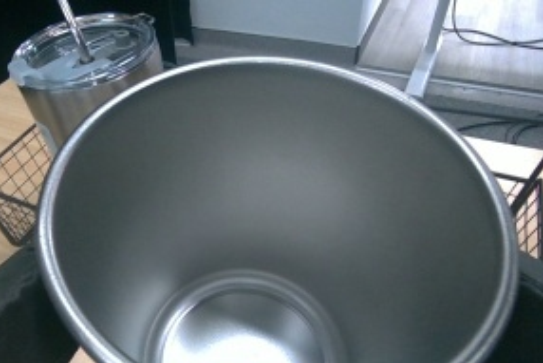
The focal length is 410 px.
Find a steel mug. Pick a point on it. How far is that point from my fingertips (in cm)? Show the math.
Where the fingertips would meet: pixel (259, 251), depth ≈ 11.2 cm
Steel mug: pixel (272, 265), depth ≈ 12.7 cm
Ahead = object depth - fingertip depth = 12.7 - 11.2 = 1.5 cm
Right of the fingertips ≈ 0.5 cm
Down from the fingertips ≈ 0.5 cm
Distance = sqrt(ahead^2 + right^2 + down^2) = sqrt(1.5^2 + 0.5^2 + 0.5^2) = 1.7 cm
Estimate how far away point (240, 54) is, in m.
1.881
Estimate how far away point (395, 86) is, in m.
1.594
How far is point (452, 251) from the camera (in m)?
0.083
